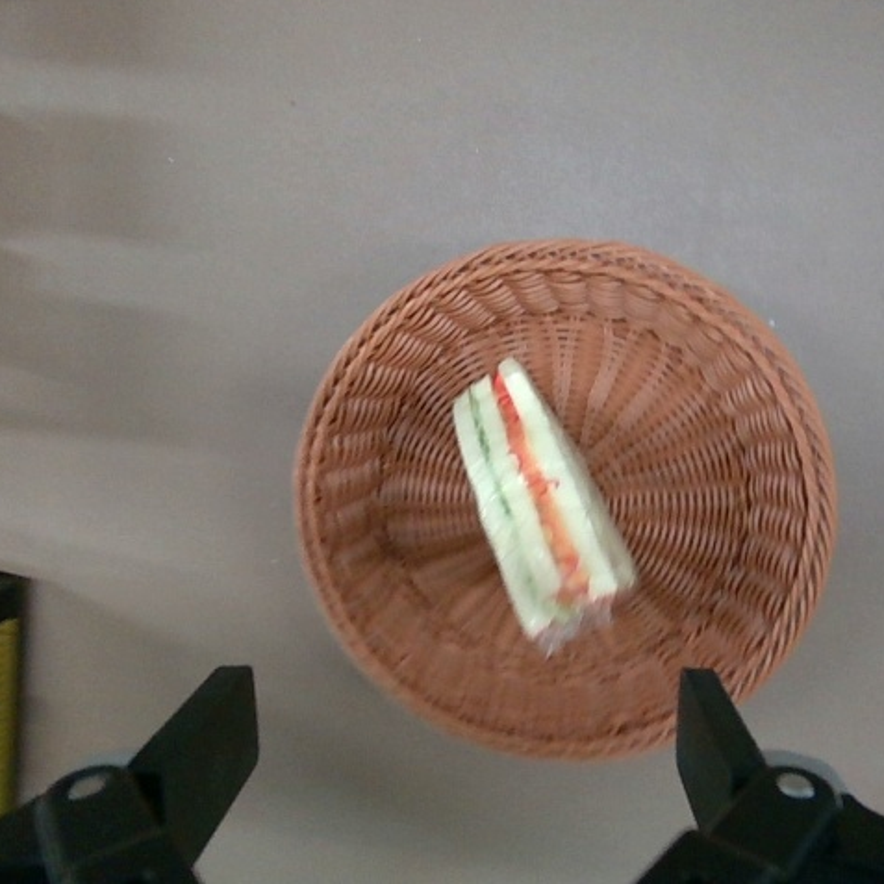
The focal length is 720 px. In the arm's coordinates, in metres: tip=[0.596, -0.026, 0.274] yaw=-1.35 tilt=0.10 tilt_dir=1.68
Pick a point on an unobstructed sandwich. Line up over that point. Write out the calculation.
Unobstructed sandwich: at (540, 505)
Spot straight below the gripper: (537, 499)
Error right in the image: about 0.001 m
Error up in the image: about -0.002 m
Image right, in the arm's axes = (cos(yaw), sin(yaw)) = (cos(-1.35), sin(-1.35)) = (0.219, -0.976)
Image up, in the arm's axes = (-sin(yaw), cos(yaw)) = (0.976, 0.219)
Move = error right * image right + error up * image up = 0.001 * (0.219, -0.976) + (-0.002) * (0.976, 0.219) = (-0.002, -0.001) m
New position = tip + move = (0.596, -0.026) + (-0.002, -0.001) = (0.594, -0.027) m
Length of the move = sqrt((-0.002)^2 + (-0.001)^2) = 0.002 m
Lined up before moving (within 0.02 m)? 0.002 < 0.02, so yes
